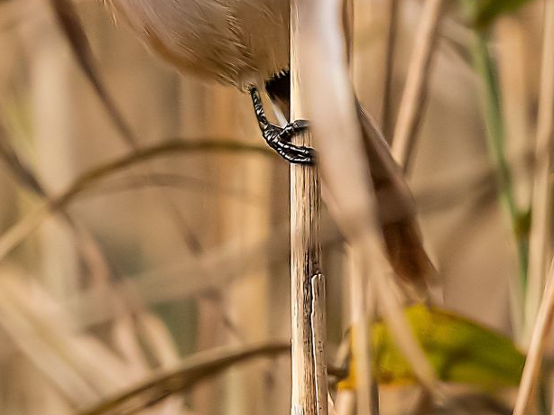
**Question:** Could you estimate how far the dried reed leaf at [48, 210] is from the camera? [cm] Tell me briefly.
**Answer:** Its depth is about 40.0 centimeters.

